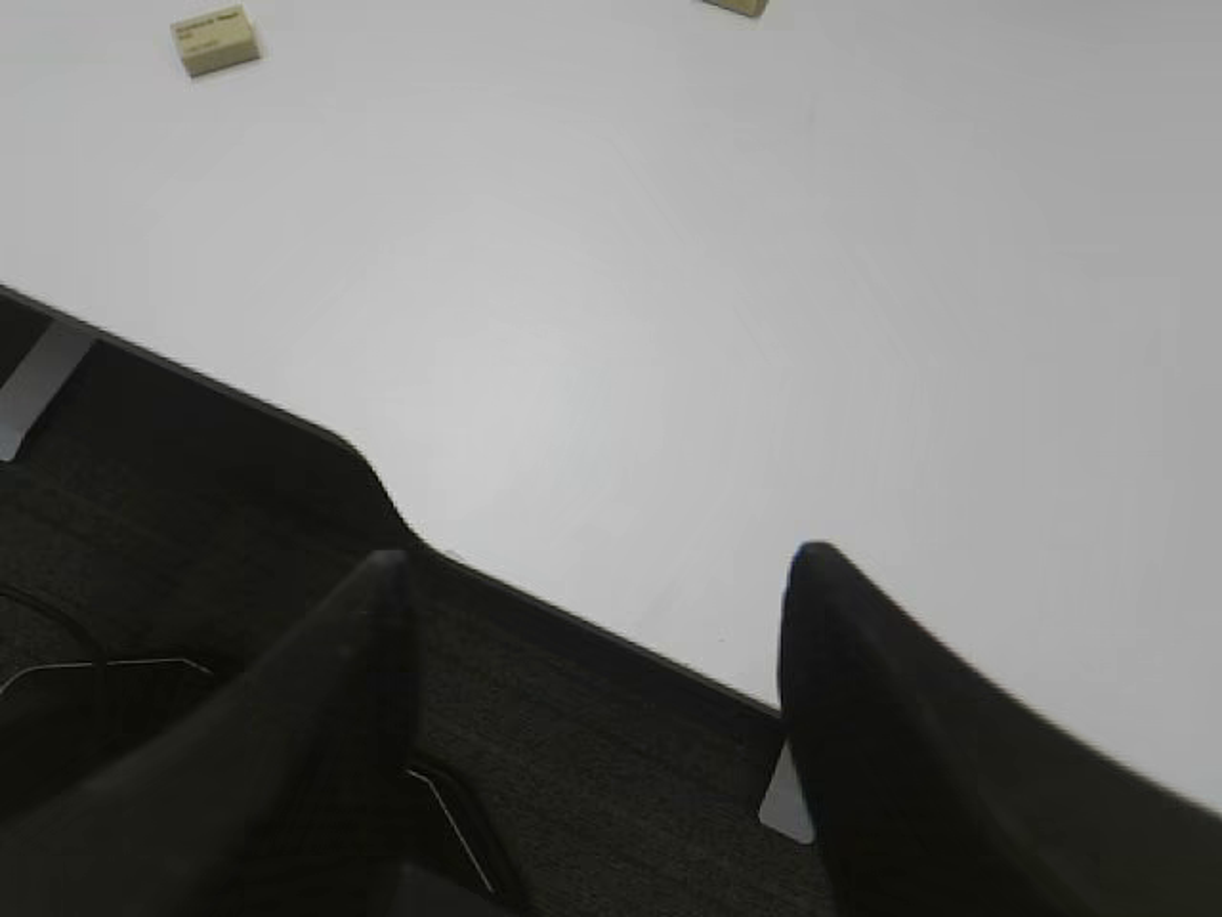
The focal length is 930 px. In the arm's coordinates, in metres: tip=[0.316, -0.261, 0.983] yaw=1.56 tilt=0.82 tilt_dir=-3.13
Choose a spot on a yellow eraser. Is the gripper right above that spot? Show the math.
Yellow eraser: pixel (218, 39)
Spot straight below the gripper: (614, 787)
Offset right in the image ≈ -0.163 m
Offset up in the image ≈ 0.285 m
Image right, in the arm's axes = (cos(yaw), sin(yaw)) = (cos(1.56), sin(1.56)) = (0.011, 1.000)
Image up, in the arm's axes = (-sin(yaw), cos(yaw)) = (-1.000, 0.011)
Move = offset right × image right + offset up × image up = -0.163 × (0.011, 1.000) + 0.285 × (-1.000, 0.011) = (-0.287, -0.160) m
New position = tip + move = (0.316, -0.261) + (-0.287, -0.160) = (0.029, -0.421) m
Length of the move = √((-0.287)² + (-0.160)²) = 0.329 m
Lined up (within 0.02 m)? 0.329 ≥ 0.02, so no
